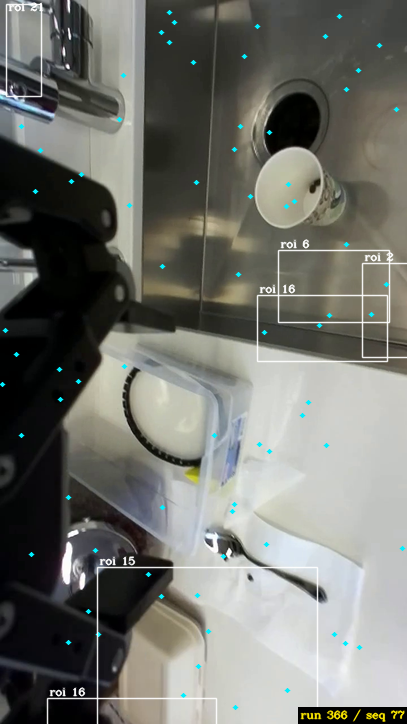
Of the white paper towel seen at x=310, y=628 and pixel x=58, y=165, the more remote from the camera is the white paper towel seen at x=310, y=628.
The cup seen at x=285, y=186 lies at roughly 54cm from the camera.
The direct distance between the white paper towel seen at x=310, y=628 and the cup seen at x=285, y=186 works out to 55cm.
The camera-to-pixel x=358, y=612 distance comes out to 46cm.
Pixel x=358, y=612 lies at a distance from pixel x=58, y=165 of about 53cm.
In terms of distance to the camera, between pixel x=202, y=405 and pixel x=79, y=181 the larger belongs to pixel x=202, y=405.
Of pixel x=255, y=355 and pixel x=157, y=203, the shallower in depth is pixel x=255, y=355.
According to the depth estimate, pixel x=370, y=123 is 52cm from the camera.
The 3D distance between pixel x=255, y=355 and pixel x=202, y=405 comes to 11cm.
